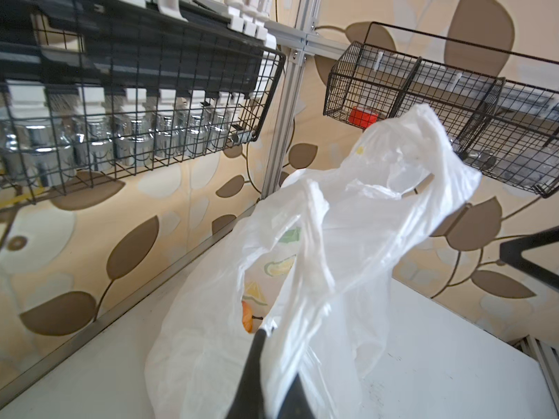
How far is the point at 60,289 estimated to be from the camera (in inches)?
12.22

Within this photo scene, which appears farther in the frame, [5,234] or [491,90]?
[491,90]

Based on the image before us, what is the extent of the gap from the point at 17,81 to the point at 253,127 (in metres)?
0.176

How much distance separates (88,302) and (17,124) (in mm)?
357

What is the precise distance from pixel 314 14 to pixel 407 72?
0.763 ft

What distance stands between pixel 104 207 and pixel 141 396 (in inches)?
9.70

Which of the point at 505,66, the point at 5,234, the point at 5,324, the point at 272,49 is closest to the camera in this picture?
the point at 272,49

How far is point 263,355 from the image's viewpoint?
7.7 centimetres

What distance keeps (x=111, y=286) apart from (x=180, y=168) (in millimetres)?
217

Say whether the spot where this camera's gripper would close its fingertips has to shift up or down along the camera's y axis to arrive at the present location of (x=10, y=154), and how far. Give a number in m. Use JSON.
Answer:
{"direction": "up", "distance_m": 0.075}

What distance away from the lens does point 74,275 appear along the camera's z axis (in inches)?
12.56

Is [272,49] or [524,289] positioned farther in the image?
[524,289]

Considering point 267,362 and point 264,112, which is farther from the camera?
point 264,112

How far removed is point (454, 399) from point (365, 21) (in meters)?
0.672

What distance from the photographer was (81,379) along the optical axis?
1.014 feet

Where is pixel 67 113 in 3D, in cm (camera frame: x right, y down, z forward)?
(-10.9, -4.6, 11.7)

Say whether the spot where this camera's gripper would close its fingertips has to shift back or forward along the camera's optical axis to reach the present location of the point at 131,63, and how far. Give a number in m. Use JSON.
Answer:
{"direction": "forward", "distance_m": 0.033}

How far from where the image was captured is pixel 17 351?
29.4 cm

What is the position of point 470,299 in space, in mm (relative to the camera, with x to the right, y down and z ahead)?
(476, 211, 599)

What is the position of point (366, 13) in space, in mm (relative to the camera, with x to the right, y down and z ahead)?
(173, -365, 471)

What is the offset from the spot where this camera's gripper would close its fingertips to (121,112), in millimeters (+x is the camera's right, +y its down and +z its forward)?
(-91, -105, 43)

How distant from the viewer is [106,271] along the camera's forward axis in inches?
14.29

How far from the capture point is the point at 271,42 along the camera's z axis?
202 mm

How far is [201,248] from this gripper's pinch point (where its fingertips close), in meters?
0.490

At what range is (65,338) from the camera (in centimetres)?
34.6

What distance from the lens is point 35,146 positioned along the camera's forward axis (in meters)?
0.111

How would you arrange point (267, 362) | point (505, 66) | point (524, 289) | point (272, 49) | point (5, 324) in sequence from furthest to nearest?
point (524, 289), point (505, 66), point (5, 324), point (272, 49), point (267, 362)
